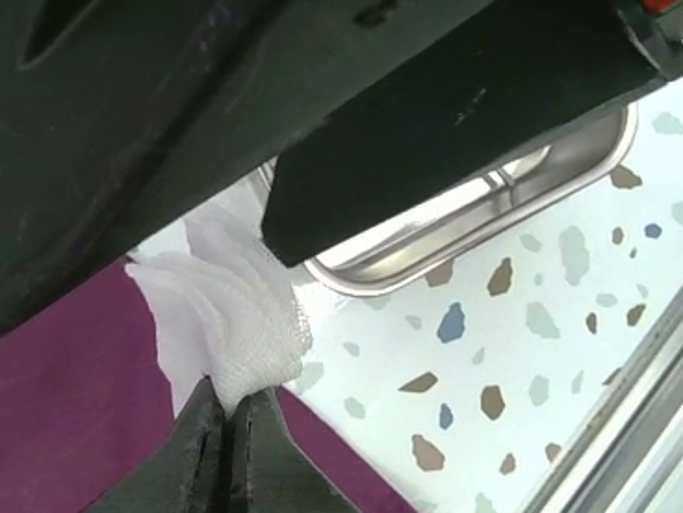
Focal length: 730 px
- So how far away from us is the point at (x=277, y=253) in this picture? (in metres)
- 0.156 m.
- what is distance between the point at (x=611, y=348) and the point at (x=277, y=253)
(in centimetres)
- 25.7 cm.
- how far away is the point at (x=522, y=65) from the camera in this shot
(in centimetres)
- 13.1 cm.
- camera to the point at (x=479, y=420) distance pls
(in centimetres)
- 34.0 cm.
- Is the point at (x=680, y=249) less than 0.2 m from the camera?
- No.
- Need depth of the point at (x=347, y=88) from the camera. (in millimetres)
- 66 mm.
